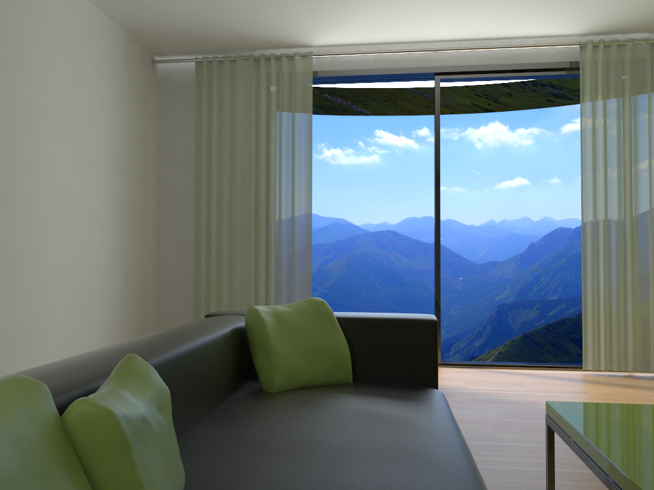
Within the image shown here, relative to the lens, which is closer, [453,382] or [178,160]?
[453,382]

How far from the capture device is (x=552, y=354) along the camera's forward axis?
400 inches

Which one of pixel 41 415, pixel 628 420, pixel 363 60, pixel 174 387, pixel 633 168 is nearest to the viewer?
pixel 41 415

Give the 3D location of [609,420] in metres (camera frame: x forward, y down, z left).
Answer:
(1.83, 0.57, -0.92)

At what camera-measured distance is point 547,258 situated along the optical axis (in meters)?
10.2

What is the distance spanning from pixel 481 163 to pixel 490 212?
954 mm

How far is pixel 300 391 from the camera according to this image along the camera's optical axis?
2065 mm

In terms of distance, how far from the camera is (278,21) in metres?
4.19

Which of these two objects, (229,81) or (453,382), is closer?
(453,382)

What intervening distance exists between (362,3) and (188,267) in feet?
8.40

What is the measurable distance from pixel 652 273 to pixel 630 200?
1.91 ft

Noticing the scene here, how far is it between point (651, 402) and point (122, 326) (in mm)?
3676

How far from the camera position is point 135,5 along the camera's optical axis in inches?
155

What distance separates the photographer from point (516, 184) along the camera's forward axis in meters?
10.5

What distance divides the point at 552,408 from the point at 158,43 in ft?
13.3

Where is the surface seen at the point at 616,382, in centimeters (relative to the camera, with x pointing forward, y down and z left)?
(405, 98, -207)

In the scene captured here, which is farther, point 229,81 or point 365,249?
point 365,249

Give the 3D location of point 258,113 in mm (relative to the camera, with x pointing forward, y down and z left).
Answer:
(4776, -1112, 579)

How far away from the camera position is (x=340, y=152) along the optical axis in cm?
1089

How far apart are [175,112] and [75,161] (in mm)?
1441

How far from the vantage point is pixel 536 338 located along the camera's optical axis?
1027cm

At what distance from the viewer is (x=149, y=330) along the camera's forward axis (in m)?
4.81

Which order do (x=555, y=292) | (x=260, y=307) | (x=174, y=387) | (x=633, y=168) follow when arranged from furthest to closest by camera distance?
1. (x=555, y=292)
2. (x=633, y=168)
3. (x=260, y=307)
4. (x=174, y=387)
